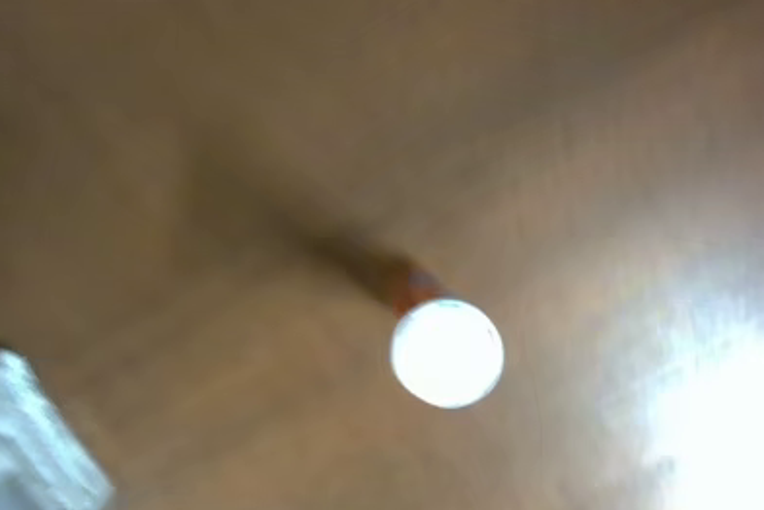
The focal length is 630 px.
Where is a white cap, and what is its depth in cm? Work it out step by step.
Location: (448, 355)
Opposite edges: (391, 353), (502, 353)
Apparent size = 502 - 391 = 111 px
Real size: about 3.7 cm
Depth = focal length * real size / apparent size = 630 * 3.7 / 111 = 21.0 cm
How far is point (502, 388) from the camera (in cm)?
35.1
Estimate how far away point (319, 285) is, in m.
0.343
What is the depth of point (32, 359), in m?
0.356
